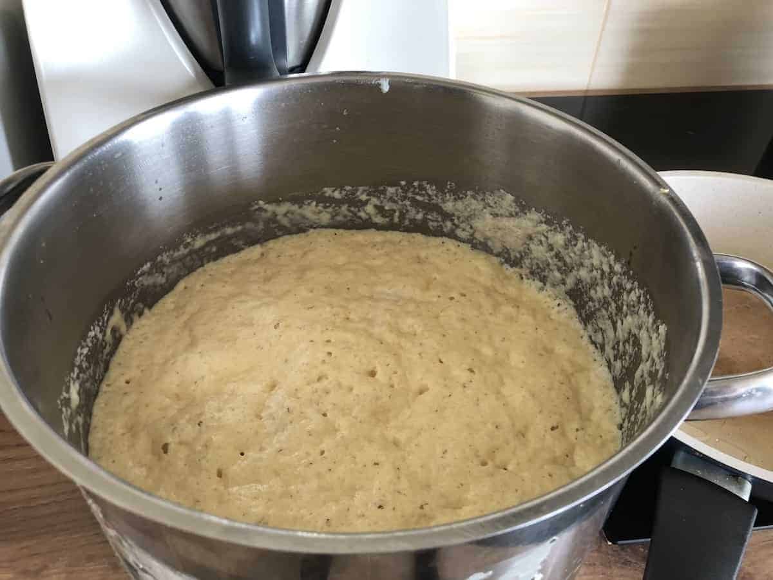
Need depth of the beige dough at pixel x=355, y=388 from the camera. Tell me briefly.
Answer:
46.8cm.
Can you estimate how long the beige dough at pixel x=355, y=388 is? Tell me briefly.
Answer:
Around 22.0cm, longest side.
